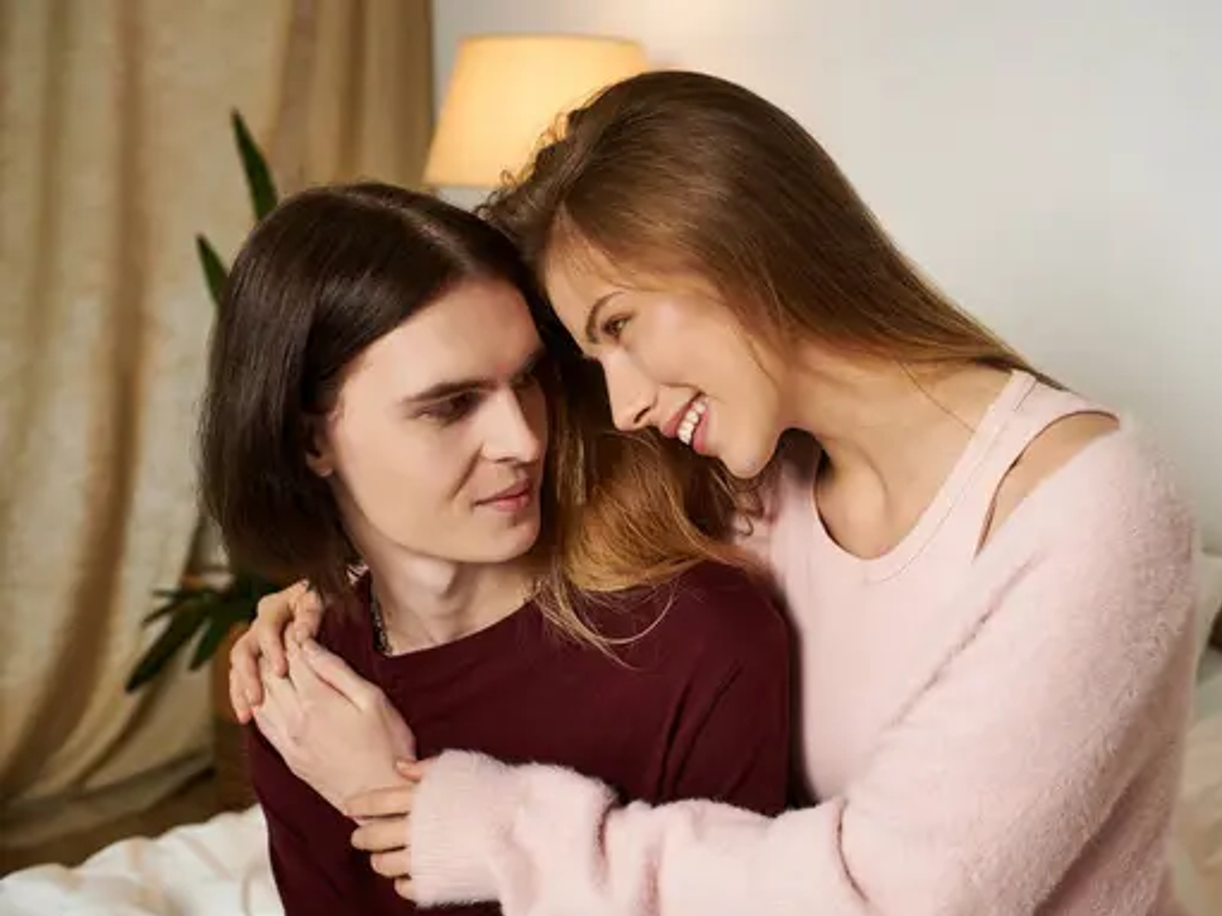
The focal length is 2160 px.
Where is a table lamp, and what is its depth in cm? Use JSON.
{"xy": [517, 99], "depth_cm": 242.4}
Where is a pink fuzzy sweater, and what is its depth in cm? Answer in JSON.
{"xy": [900, 747], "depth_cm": 129.8}
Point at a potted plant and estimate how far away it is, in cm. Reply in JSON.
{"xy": [216, 589], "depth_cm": 262.2}
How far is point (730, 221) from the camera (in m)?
1.33
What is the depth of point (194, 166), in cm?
273.9
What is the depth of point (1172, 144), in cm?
198.6
